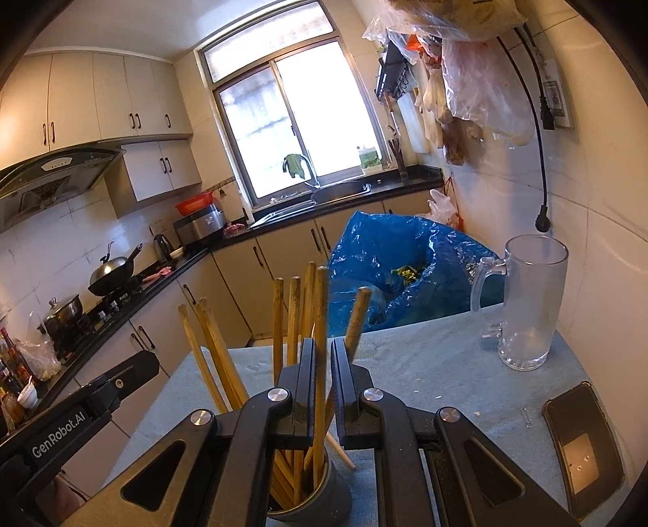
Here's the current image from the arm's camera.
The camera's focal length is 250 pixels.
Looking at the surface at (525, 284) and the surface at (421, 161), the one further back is the surface at (421, 161).
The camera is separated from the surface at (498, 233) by 61.6 cm.
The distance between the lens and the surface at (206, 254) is 146.5 cm.
